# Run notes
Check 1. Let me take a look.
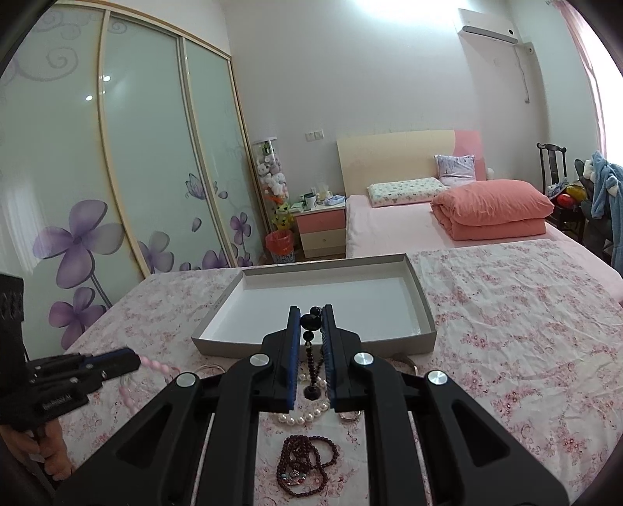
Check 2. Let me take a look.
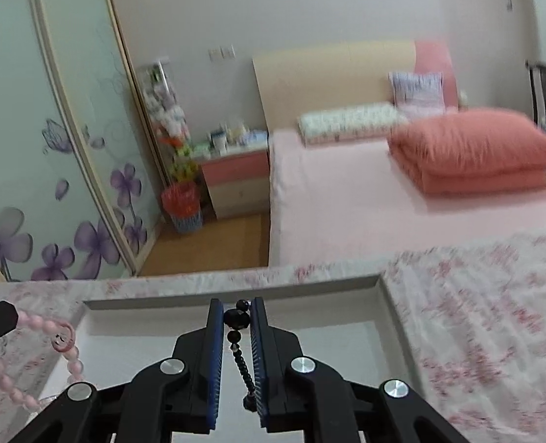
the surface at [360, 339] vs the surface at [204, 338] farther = surface at [360, 339]
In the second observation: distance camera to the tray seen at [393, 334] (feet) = 0.7
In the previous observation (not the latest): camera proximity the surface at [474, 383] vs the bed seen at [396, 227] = surface at [474, 383]
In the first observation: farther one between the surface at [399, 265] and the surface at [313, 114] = surface at [313, 114]
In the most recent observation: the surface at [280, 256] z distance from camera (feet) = 2.9
